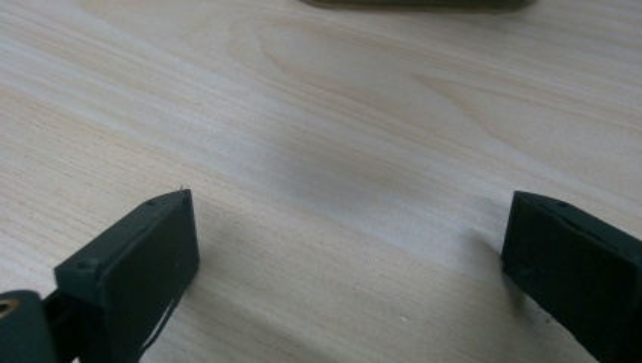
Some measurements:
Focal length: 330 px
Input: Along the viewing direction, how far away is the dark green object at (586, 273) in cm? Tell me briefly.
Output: The camera is separated from the dark green object at (586, 273) by 7.3cm.
